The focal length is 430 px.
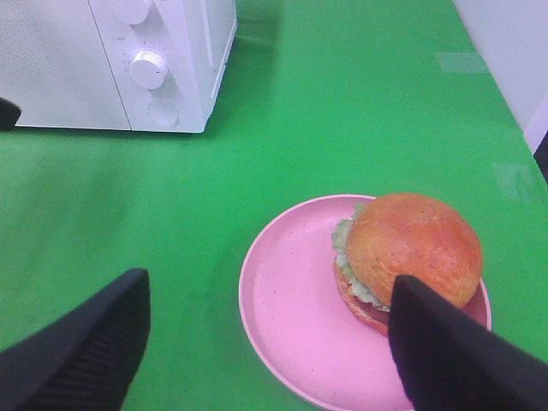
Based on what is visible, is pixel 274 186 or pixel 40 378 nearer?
pixel 40 378

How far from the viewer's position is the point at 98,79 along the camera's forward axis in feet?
1.558

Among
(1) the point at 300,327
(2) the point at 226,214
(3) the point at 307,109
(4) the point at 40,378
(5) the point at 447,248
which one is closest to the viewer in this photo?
(4) the point at 40,378

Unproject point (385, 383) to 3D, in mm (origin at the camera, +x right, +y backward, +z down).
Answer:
(87, -337, 151)

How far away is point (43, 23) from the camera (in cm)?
42.8

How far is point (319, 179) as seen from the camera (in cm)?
49.0

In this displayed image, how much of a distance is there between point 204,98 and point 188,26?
88 millimetres

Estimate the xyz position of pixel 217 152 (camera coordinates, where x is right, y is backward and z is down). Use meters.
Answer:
(-0.071, -0.528, -0.046)

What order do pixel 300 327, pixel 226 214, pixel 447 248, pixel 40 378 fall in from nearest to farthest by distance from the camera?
1. pixel 40 378
2. pixel 447 248
3. pixel 300 327
4. pixel 226 214

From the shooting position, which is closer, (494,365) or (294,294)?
(494,365)

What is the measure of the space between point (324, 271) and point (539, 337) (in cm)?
18.8

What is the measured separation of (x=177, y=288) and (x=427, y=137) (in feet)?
1.145

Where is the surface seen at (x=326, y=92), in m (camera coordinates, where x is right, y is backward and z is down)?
(0.074, -0.606, -0.139)

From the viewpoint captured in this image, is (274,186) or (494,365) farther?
(274,186)

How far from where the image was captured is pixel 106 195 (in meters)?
0.490

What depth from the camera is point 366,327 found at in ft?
1.213

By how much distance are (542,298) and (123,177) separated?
1.476 ft

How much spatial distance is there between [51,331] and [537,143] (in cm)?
58.2

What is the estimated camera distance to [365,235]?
0.328 meters

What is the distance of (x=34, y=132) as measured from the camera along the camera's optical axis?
0.572 meters

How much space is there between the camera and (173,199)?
1.573ft

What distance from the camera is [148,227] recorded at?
45.4 cm

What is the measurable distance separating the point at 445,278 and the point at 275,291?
0.157 metres
